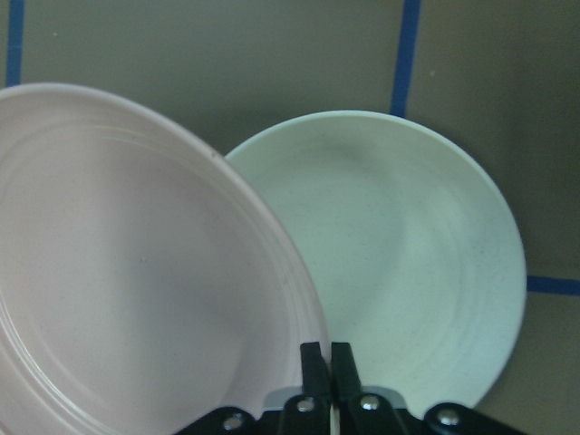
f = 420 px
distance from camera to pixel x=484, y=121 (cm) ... 25
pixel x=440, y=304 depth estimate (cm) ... 25
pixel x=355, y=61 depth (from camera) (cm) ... 25
